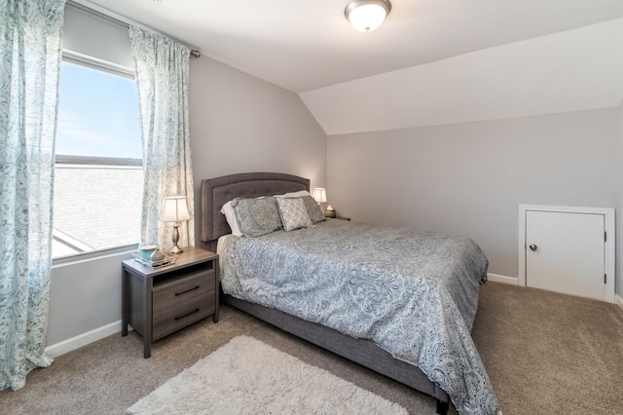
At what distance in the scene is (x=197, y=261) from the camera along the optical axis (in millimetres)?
2301

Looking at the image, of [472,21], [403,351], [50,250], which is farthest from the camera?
[472,21]

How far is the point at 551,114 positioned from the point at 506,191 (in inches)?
37.2

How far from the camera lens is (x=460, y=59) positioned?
2.90 meters

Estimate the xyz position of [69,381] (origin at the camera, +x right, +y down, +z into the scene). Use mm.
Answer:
(-1536, 1103, 1754)

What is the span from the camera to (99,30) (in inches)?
84.2

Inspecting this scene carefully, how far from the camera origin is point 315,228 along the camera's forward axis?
310 cm

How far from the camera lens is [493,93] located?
123 inches

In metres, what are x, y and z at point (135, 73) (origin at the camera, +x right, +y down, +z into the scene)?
(-1.45, -1.11, 2.28)

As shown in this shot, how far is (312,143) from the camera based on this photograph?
4539 millimetres

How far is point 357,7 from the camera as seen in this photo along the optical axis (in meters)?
1.97

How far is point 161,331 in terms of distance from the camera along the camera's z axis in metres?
2.06

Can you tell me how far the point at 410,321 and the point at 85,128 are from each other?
273 cm

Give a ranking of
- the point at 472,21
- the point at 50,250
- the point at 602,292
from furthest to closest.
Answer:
the point at 602,292 → the point at 472,21 → the point at 50,250

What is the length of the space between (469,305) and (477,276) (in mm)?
676

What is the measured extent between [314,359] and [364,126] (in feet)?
11.3

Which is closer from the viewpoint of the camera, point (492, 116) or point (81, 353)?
point (81, 353)

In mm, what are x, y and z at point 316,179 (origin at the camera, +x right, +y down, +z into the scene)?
(90, -468, 4660)

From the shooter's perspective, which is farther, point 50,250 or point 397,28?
point 397,28

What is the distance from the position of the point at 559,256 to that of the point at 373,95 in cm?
293

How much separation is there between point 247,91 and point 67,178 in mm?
2047

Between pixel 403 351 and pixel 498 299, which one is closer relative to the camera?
pixel 403 351

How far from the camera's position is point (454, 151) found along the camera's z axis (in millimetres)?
3713
